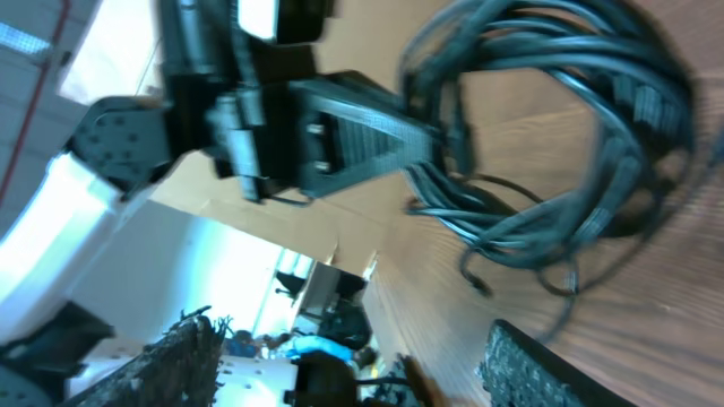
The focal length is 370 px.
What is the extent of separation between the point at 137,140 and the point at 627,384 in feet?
1.179

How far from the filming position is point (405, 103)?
182mm

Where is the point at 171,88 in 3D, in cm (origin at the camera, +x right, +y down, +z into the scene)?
(-13.0, -7.8, 25.3)

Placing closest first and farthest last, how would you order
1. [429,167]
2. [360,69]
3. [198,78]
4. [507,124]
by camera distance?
[429,167] → [198,78] → [507,124] → [360,69]

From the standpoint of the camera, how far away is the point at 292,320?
3585 millimetres

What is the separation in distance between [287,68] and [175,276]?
12.234ft

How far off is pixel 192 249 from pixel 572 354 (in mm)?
3613

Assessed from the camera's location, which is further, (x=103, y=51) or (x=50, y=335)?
(x=103, y=51)

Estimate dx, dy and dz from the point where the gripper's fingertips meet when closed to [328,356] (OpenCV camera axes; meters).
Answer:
(-0.033, 0.133, 0.300)

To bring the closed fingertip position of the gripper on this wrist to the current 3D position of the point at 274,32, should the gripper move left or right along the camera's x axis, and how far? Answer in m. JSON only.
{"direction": "left", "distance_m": 0.043}

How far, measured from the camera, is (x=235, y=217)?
2.900 feet

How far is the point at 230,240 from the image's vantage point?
345.5 centimetres

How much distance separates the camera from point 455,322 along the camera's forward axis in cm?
45.3

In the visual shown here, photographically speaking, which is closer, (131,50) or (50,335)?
(50,335)

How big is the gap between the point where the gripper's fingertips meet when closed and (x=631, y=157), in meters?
0.123

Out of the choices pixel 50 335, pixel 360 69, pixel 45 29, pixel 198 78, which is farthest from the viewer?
pixel 45 29

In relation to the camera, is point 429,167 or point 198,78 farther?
point 198,78

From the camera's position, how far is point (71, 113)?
258.3 centimetres

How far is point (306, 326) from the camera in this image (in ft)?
11.708

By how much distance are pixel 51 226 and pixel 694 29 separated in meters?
0.521

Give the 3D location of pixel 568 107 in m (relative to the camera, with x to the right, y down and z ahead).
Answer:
(0.224, -0.100, 0.390)

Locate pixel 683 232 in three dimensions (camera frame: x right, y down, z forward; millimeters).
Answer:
(204, 19, 228)

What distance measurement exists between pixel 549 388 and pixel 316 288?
11.745 ft

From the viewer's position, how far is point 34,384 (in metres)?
0.309

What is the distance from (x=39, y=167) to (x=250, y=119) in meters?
3.299

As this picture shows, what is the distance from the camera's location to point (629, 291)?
0.815 feet

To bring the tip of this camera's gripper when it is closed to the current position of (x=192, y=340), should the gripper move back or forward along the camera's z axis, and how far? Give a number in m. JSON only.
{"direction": "back", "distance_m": 0.017}
